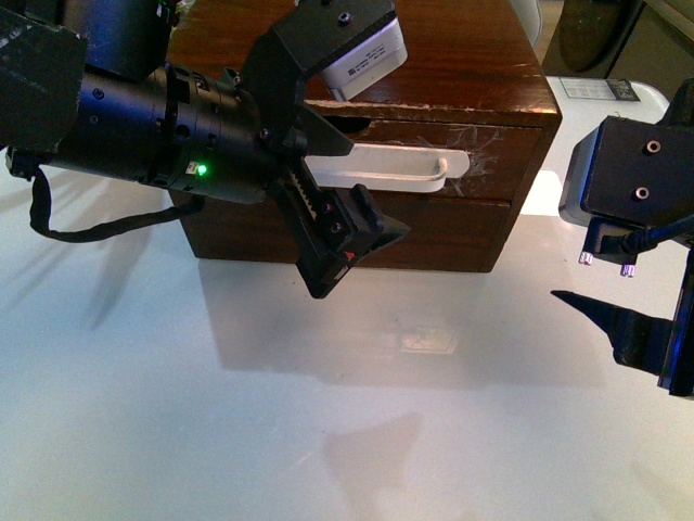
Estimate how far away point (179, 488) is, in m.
0.382
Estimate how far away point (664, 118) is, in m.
0.233
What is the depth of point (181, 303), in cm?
47.6
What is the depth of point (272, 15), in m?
0.458
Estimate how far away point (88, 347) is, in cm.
48.1
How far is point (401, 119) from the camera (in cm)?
35.8
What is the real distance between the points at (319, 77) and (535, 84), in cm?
27.6
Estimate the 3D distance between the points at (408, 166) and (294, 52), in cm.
20.8
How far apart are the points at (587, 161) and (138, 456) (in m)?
0.422
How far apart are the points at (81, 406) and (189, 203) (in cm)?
27.1
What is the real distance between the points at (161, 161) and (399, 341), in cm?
50.3
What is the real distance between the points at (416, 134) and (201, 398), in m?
0.332
